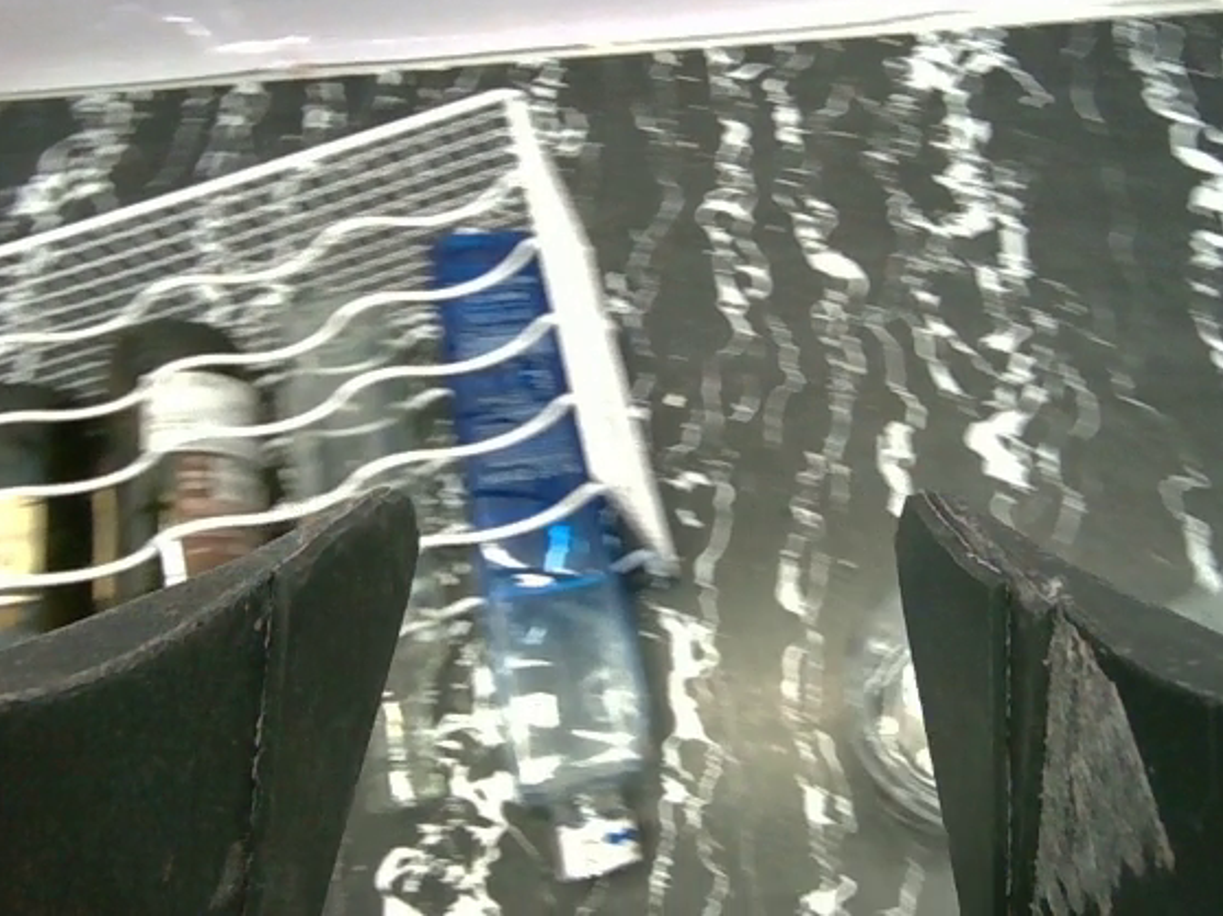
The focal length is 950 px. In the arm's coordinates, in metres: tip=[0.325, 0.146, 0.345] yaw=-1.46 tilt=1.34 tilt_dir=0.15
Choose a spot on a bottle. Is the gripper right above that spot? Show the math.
Bottle: pixel (12, 537)
Where the gripper would land: (798, 751)
Gap right in the picture ≈ -0.367 m
Gap up in the picture ≈ 0.096 m
Picture right, in the arm's axes = (cos(yaw), sin(yaw)) = (cos(-1.46), sin(-1.46)) = (0.111, -0.994)
Picture up, in the arm's axes = (-sin(yaw), cos(yaw)) = (0.994, 0.111)
Move = gap right * picture right + gap up * picture up = -0.367 * (0.111, -0.994) + 0.096 * (0.994, 0.111) = (0.055, 0.375) m
New position = tip + move = (0.325, 0.146) + (0.055, 0.375) = (0.380, 0.521) m
Length of the move = sqrt(0.055^2 + 0.375^2) = 0.379 m
Lined up (within 0.02 m)? 0.379 >= 0.02, so no
